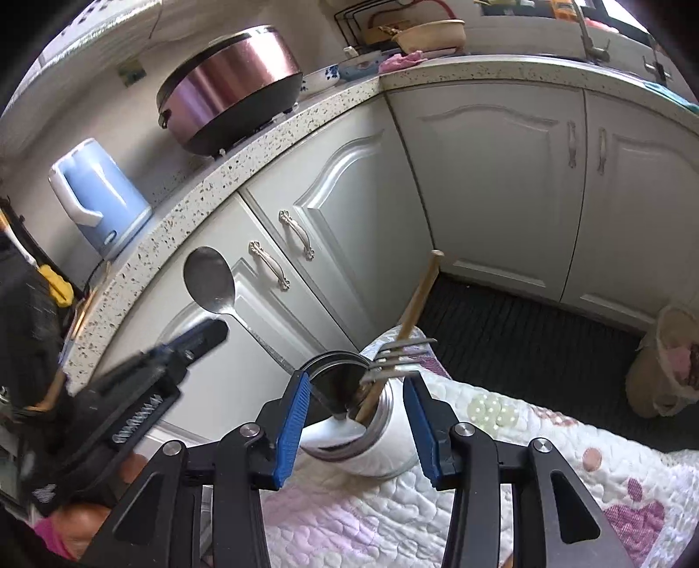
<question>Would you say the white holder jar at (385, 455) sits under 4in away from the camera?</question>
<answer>no</answer>
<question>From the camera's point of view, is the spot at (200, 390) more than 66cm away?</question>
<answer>no</answer>
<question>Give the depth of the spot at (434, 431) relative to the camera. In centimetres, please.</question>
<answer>approximately 7.9cm</answer>
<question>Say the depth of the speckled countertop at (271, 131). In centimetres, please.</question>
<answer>approximately 32.0cm</answer>
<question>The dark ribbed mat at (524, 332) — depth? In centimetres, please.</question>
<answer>approximately 74.8cm</answer>
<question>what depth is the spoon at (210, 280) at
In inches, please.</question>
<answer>approximately 6.3in</answer>
